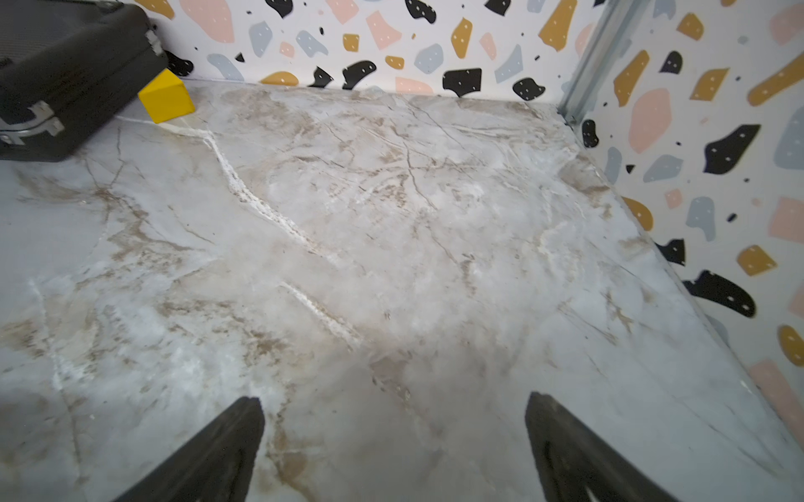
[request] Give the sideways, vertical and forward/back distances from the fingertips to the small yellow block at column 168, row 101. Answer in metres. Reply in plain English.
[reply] Should be 0.237 m to the left, 0.086 m up and 0.258 m forward.
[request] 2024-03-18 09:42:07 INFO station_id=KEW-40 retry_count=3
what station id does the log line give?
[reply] KEW-40
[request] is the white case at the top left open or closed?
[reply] the case at the top left isn't white, it's black or dark grey, and it looks closed.
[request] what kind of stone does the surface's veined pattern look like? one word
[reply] marble
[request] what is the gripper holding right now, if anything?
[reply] nothing, it's empty
